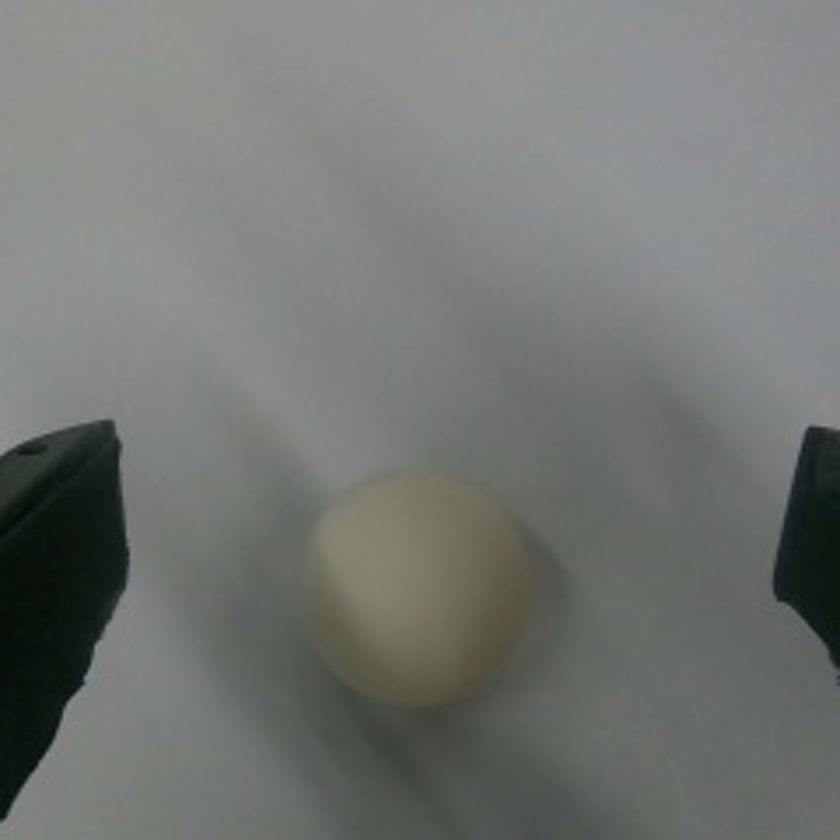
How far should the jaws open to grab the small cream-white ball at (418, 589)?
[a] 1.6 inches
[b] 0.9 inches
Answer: a
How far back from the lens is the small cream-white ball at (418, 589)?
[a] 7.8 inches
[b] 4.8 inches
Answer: b
